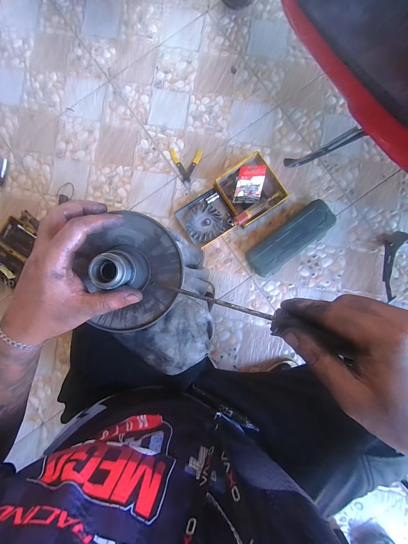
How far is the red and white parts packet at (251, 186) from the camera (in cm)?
69.5
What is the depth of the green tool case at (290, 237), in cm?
70.3
